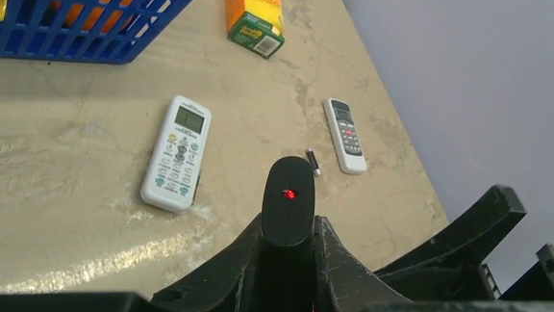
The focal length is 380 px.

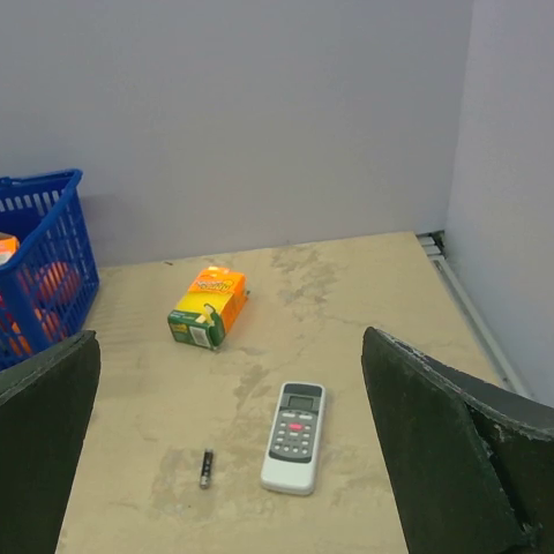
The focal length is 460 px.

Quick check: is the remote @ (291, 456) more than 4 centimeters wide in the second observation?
yes
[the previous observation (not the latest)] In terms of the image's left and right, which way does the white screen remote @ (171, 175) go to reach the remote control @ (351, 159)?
right
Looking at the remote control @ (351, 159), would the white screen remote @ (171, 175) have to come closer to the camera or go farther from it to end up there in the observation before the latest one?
farther
